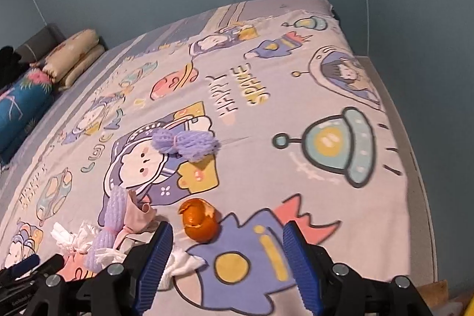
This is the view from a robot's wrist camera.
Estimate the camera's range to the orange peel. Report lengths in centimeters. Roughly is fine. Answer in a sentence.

The camera is 29 centimetres from the orange peel.

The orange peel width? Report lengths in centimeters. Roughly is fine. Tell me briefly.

Looks like 4 centimetres.

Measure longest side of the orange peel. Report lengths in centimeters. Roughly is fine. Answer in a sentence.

I'd guess 6 centimetres.

